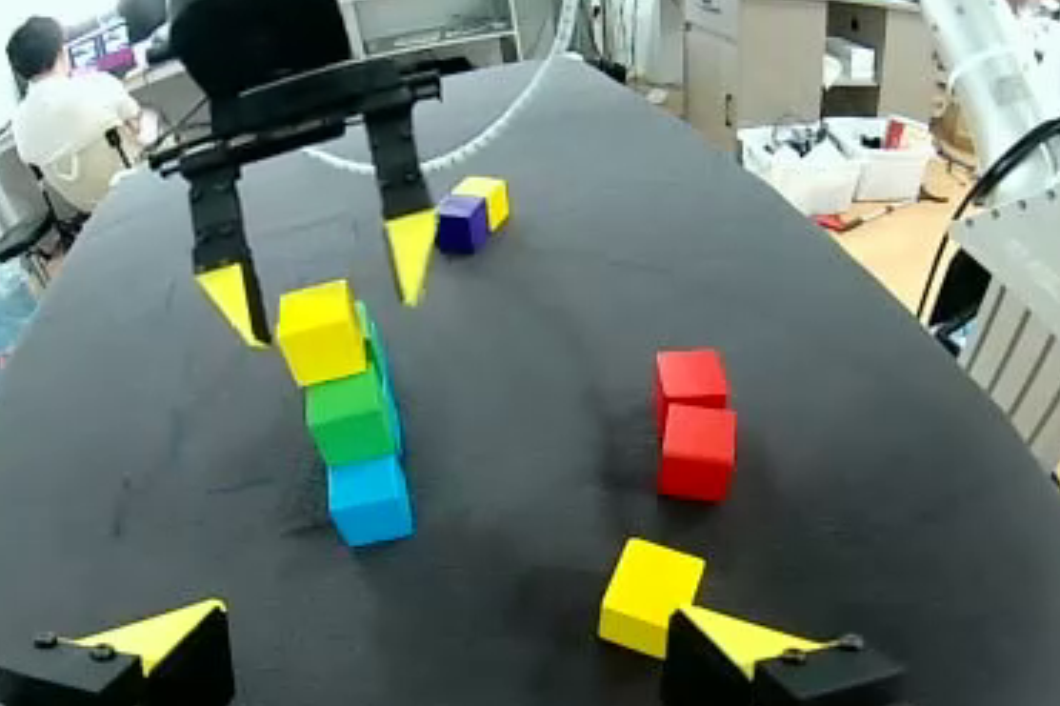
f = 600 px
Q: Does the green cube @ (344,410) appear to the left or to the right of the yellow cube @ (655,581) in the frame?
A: left
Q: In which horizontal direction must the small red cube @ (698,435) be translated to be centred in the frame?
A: left
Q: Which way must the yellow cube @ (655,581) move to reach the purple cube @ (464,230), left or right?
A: left
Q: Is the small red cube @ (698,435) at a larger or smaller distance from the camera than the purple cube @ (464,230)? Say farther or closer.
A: closer
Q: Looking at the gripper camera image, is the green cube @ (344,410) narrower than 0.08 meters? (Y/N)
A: Y
